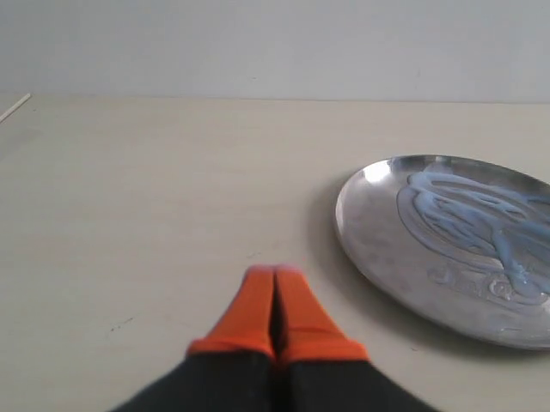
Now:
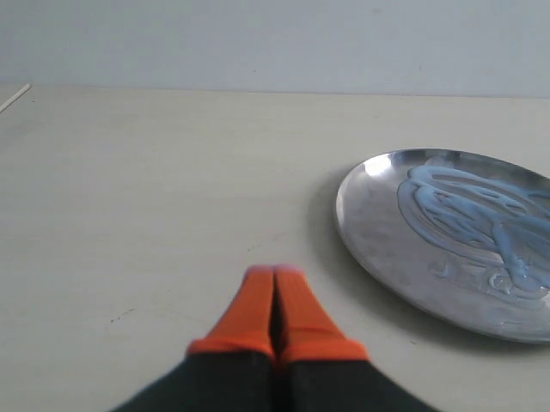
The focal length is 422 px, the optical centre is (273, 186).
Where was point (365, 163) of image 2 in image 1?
[365, 170]
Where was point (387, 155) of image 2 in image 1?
[386, 162]
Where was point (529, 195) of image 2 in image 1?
[529, 200]
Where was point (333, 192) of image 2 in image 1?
[332, 199]
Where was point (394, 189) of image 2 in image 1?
[394, 195]
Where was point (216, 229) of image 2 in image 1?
[216, 236]
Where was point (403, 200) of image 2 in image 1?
[402, 206]
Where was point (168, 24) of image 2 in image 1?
[168, 33]
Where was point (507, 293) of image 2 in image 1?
[507, 299]
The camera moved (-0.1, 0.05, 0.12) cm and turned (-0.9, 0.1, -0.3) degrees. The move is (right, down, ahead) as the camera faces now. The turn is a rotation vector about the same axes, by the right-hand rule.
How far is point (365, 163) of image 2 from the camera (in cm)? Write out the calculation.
In image 1: (365, 170)
Lens distortion: small
Corrected for the turn = (365, 170) rotated by (0.9, -0.1, 0.3) degrees = (364, 164)
Disparity in x = 364 − 365 = -1 px, too small to triangulate
Estimated depth ≈ 45.9 cm
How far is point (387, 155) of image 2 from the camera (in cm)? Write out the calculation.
In image 1: (386, 162)
Lens distortion: small
Corrected for the turn = (386, 162) rotated by (0.9, -0.1, 0.3) degrees = (385, 156)
Disparity in x = 385 − 387 = -2 px, too small to triangulate
Estimated depth ≈ 47.4 cm
